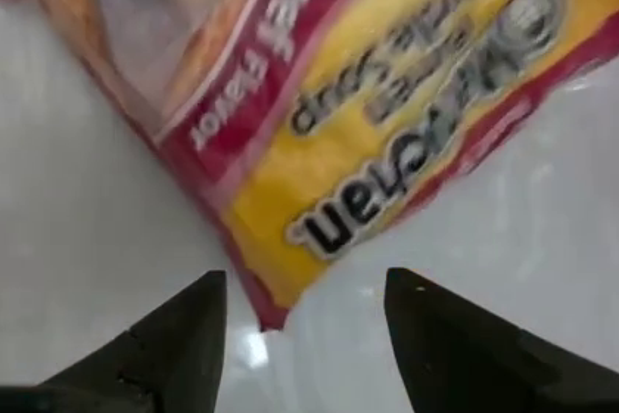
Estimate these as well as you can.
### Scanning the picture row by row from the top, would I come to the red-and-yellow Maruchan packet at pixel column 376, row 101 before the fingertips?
Yes.

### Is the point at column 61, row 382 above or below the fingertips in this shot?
In the shot, the point at column 61, row 382 is below the fingertips.

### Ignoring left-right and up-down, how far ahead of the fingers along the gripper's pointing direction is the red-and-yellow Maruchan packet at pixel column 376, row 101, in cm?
Around 1.4 cm forward.

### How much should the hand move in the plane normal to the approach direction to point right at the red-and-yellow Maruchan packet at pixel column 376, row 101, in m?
It's 0.016 m right and 0.040 m up.

